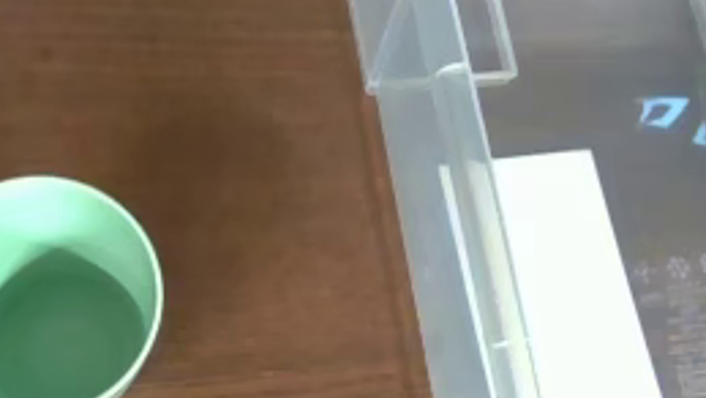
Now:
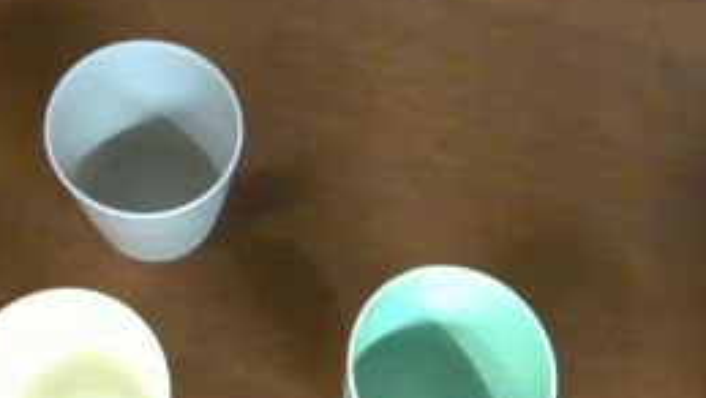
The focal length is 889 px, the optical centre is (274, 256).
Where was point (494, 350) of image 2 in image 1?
[116, 256]
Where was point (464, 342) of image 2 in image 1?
[93, 257]
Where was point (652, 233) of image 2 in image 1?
[293, 83]
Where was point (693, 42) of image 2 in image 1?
out of view
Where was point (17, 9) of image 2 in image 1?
out of view
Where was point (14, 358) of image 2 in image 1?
out of view
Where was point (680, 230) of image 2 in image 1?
[321, 72]
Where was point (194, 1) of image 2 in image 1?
out of view
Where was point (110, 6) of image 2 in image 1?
out of view
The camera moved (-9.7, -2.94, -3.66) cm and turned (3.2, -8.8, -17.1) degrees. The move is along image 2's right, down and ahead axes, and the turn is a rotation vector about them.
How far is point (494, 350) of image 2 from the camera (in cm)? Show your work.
In image 1: (116, 256)
Lens distortion: small
Without the rotation = (116, 256) rotated by (-3.2, 8.8, 17.1) degrees = (252, 279)
Disparity in x = 252 - 494 = -242 px
Pixels from centre = 252 - 274 = -22 px
Depth = (focal length · move right - pixels from centre · move ahead) / disparity = (889 · (-9.7) - (-22) · (-3.66)) / (-242) = (-8623.3 - 80.52) / (-242) = -8703.82 / (-242) = 36.0 cm
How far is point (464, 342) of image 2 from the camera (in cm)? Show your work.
In image 1: (93, 257)
Lens distortion: small
Without the rotation = (93, 257) rotated by (-3.2, 8.8, 17.1) degrees = (230, 273)
Disparity in x = 230 - 464 = -234 px
Pixels from centre = 230 - 274 = -44 px
Depth = (focal length · move right - pixels from centre · move ahead) / disparity = (889 · (-9.7) - (-44) · (-3.66)) / (-234) = (-8623.3 - 161.04) / (-234) = -8784.34 / (-234) = 37.5 cm
